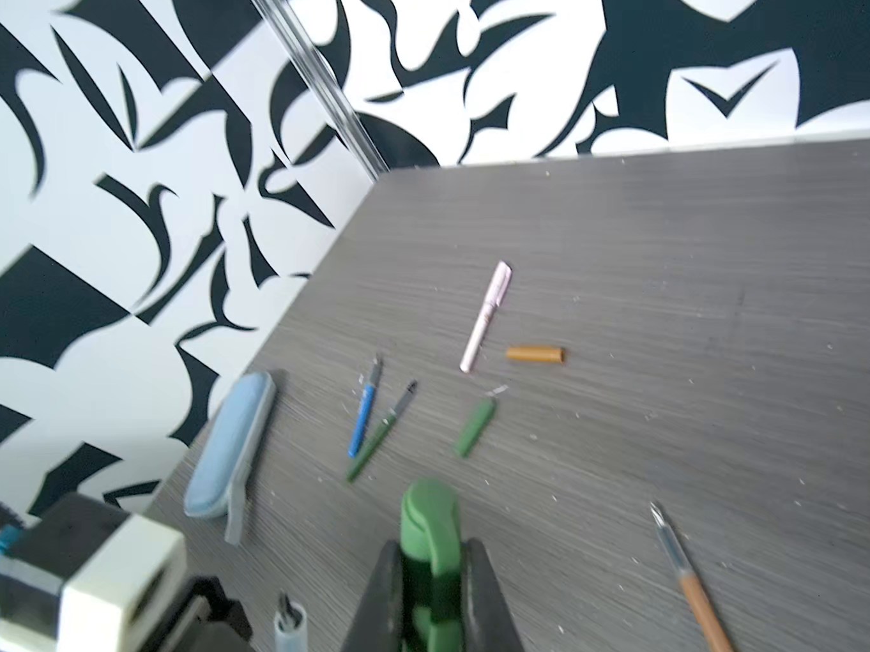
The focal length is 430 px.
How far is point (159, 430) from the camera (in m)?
0.665
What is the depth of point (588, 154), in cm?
59.2
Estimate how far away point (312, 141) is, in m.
0.782
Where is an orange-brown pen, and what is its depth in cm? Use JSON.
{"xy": [690, 584], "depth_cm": 27.5}
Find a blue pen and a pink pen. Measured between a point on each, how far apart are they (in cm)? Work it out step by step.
Blue pen: pixel (375, 373), depth ≈ 53.0 cm
Pink pen: pixel (499, 283), depth ≈ 50.4 cm
Gap in the image plane ≈ 18.0 cm
Depth gap = 53.0 − 50.4 = 2.6 cm
Straight-line distance = √(gap in the image plane² + depth gap²) = √(18.0² + 2.6²) = 18.2 cm
